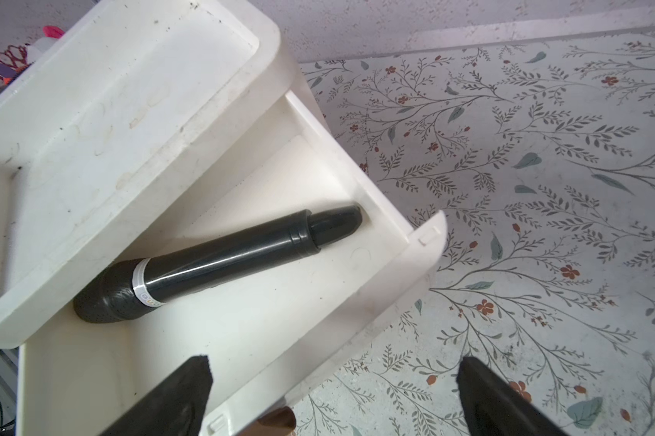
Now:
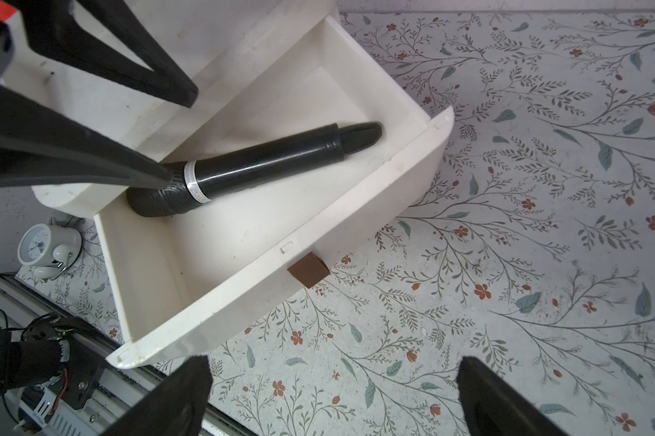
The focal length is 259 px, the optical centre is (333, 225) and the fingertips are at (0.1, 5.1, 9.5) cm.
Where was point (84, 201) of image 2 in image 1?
[2, 335]
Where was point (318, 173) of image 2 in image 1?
[292, 267]
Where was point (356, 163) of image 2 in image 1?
[336, 254]
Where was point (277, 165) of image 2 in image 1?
[236, 264]
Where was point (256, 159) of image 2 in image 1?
[212, 257]
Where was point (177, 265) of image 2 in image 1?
[130, 383]
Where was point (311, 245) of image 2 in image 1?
[256, 417]
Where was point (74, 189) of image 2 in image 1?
out of view
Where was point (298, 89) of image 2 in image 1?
[274, 161]
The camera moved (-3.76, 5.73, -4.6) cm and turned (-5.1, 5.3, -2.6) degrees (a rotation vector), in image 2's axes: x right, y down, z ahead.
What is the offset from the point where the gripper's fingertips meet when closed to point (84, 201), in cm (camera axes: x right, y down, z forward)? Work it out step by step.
In image 1: (2, 335)
Lens distortion: small
Corrected for the turn = (2, 335) rotated by (5.1, -5.3, 2.6) degrees = (-61, 305)
Shift in x = -61 - 84 = -145 px
Pixels from centre = -61 - 333 = -394 px
Depth = (focal length × move right - pixels from centre × move ahead) / shift = (259 × (-3.76) - (-394) × (-4.6)) / (-145) = (-973.84 - 1812.4) / (-145) = -2786.24 / (-145) = 19.2 cm
Right of the camera = (x - centre x) × depth / focal length = (84 - 333) × 19.2 / 259 = -18.5 cm
Down from the camera = (y - centre y) × depth / focal length = (201 - 225) × 19.2 / 259 = -1.8 cm
From the fingertips = (right, down, depth) - fingertips = (-18.5, -1.8, 19.2) - (0.1, 5.1, 9.5) = (-18.6, -6.9, 9.7) cm
Between the fingers? no
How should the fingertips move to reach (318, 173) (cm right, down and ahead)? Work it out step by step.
In image 1: (292, 267)
Lens distortion: small, but non-square pixels can throw off triangulation
Depth ≈ 24.5 cm
Right of the camera ≈ -1.4 cm
Down from the camera ≈ -4.6 cm
From the fingertips = (right, down, depth) - fingertips = (-1.4, -4.6, 24.5) - (0.1, 5.1, 9.5) = (-1.5, -9.7, 15.0) cm
Between the fingers? no
